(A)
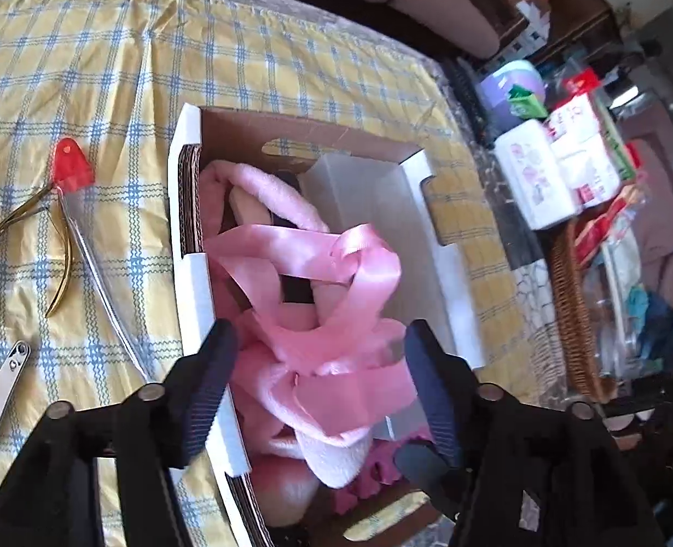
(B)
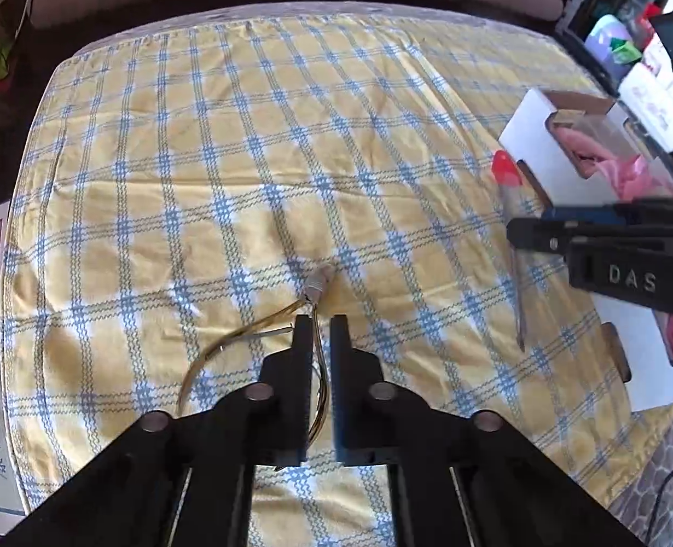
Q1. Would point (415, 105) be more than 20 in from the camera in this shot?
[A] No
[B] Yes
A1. [A]

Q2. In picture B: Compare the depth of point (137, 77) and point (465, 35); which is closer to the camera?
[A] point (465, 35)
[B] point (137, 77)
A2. [B]

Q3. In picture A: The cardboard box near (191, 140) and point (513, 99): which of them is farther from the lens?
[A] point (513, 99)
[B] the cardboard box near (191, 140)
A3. [A]

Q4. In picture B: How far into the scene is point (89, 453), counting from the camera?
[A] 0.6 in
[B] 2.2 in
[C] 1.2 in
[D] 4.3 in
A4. [D]

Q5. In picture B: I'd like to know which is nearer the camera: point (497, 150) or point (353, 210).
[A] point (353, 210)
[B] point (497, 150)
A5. [A]

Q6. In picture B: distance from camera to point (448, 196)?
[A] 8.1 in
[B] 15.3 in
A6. [A]

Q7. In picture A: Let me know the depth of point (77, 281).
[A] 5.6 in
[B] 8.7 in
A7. [A]

